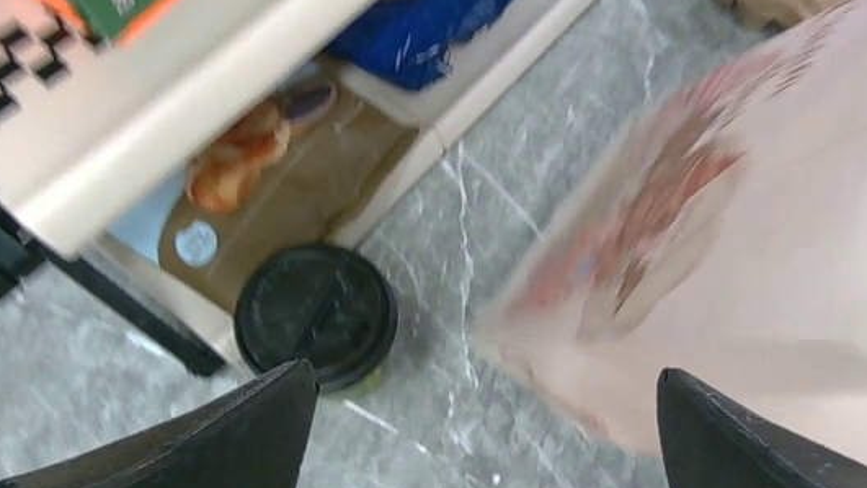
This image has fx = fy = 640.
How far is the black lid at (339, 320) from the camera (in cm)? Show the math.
Real span ~ 8.8 cm
Edges: (241, 293), (394, 335)
Apparent span = sqrt((394 - 241)**2 + (335 - 293)**2) = 159 px
Distance from the camera = focal length * real span / apparent span = 640 * 8.8 / 159 = 35.4 cm
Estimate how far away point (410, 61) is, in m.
0.483
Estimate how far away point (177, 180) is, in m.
0.423
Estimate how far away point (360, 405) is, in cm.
45.5
